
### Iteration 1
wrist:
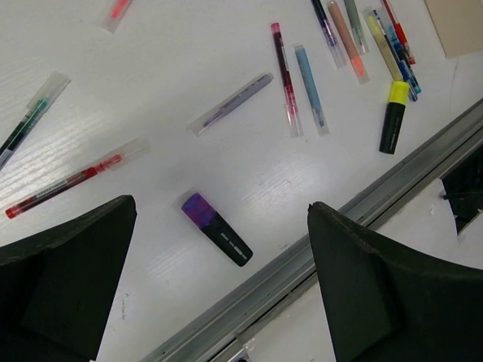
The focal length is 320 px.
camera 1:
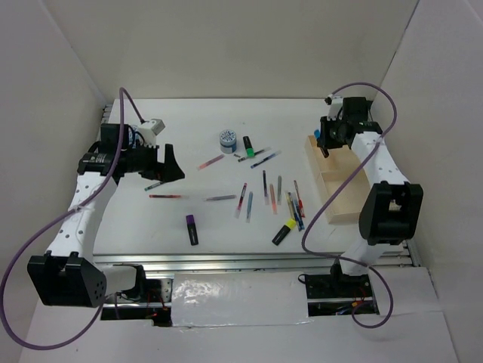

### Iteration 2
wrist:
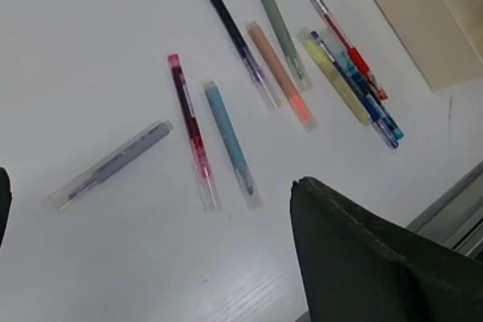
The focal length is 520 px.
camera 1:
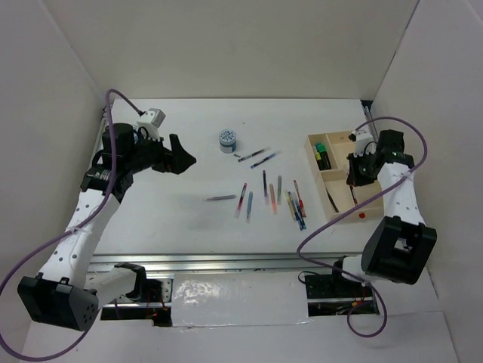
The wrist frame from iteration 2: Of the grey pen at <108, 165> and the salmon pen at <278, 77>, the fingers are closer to the grey pen.
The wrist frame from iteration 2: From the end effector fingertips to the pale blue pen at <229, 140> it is 32 centimeters.
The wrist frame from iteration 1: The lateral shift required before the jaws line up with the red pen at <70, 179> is 15 centimeters to the left.
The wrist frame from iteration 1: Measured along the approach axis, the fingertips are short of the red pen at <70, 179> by 11 centimeters.
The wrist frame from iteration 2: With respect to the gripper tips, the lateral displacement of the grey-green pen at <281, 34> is 11 centimeters to the right.
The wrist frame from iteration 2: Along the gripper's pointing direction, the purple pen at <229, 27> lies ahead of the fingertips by 30 centimeters.
